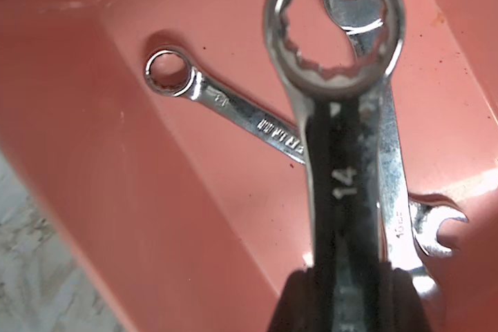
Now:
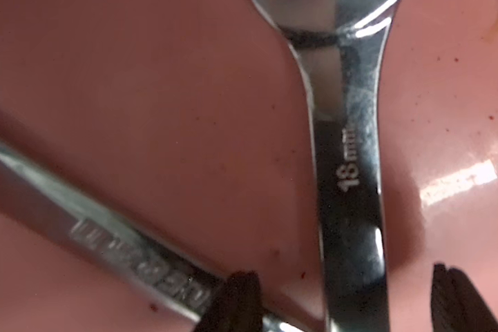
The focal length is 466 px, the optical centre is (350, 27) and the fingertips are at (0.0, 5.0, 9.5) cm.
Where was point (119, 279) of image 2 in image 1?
[277, 152]
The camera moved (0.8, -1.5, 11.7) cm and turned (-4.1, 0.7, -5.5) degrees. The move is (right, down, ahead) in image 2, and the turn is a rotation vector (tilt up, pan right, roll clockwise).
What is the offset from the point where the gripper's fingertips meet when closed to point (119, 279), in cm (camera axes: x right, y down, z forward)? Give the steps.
Match in image 1: (277, 152)
Lens distortion: small
With the camera's turn undone = (277, 152) rotated by (4.1, -0.7, 5.5) degrees = (262, 109)
Shift in y = 109 − 279 = -170 px
Pixels from centre = 109 − 27 = 82 px
Depth = (focal length × move down − pixels from centre × move ahead) / shift = (466 × (-1.5) − 82 × 11.7) / (-170) = (-699 − 959.4) / (-170) = -1658.4 / (-170) = 9.8 cm
Right of the camera ≈ -4.8 cm
Down from the camera ≈ 5.0 cm
Offset = (right, down, depth) − fingertips = (-4.8, 5.0, 9.8) − (0.0, 5.0, 9.5) = (-4.8, 0.0, 0.3) cm
Would the fingertips close on that exact spot? maybe
